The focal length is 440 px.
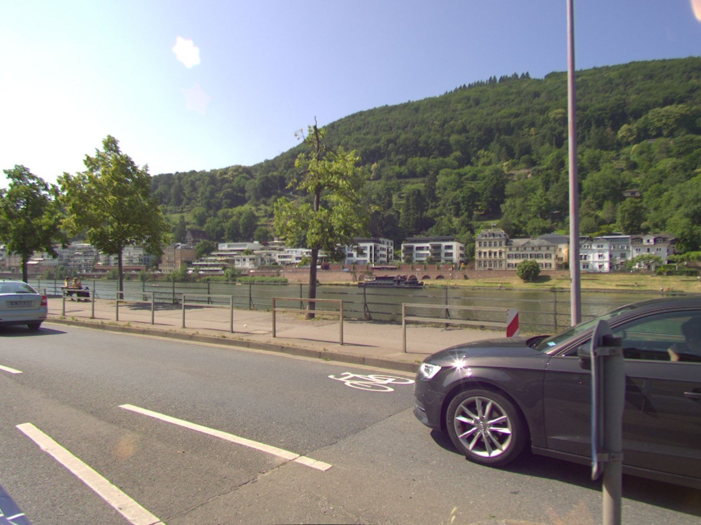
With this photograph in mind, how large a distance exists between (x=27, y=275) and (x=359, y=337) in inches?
1085

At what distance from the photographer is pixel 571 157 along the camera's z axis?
22.2 ft

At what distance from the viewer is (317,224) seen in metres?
13.2

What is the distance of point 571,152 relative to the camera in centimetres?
682

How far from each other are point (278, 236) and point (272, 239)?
1.77 feet

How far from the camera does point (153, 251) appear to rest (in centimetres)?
2204

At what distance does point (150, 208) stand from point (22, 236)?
40.5 ft

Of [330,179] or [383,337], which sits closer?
[383,337]

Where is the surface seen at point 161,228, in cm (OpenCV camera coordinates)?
(-988, -173, 2235)

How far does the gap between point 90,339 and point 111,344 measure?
4.64ft

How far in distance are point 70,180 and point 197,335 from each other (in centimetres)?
1216

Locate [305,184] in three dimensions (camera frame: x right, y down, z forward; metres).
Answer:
(-1.34, -2.22, 12.79)

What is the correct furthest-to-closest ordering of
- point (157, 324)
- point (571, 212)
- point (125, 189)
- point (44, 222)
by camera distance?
1. point (44, 222)
2. point (125, 189)
3. point (157, 324)
4. point (571, 212)

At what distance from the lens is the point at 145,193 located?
67.4ft

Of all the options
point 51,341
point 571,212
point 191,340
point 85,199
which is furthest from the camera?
point 85,199

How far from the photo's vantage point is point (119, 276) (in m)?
20.8

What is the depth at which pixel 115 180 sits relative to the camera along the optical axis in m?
19.7

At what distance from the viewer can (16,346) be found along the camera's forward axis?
10322 millimetres

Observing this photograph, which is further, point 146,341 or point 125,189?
point 125,189

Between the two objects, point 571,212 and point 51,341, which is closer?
point 571,212

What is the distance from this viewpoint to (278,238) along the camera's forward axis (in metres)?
13.8

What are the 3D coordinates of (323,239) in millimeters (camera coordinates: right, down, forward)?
(-855, -687, 13331)

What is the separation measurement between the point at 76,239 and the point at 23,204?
12639 mm
